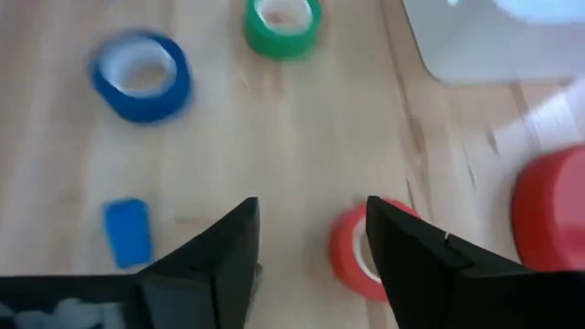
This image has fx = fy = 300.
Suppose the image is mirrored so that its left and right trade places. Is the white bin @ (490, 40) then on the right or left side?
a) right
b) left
b
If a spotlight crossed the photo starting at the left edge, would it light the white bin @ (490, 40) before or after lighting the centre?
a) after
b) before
a
